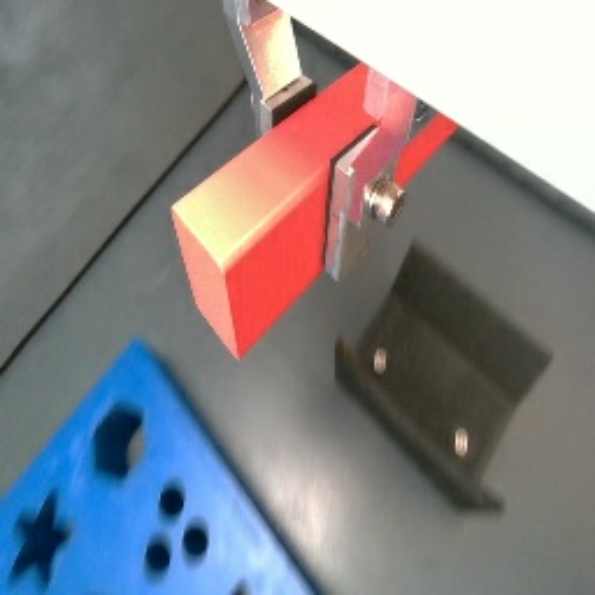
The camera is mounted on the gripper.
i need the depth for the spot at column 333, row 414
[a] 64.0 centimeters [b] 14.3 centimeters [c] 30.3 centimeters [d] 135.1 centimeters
c
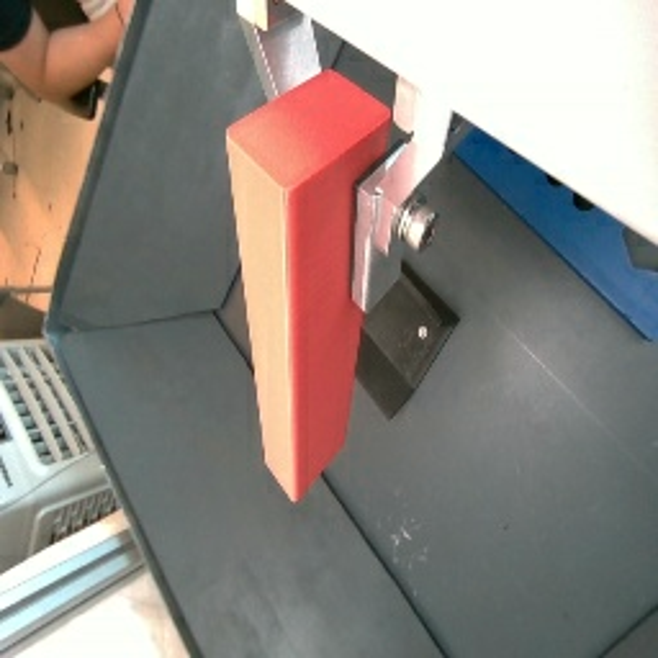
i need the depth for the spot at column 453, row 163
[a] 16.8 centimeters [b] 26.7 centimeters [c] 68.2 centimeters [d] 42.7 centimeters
d
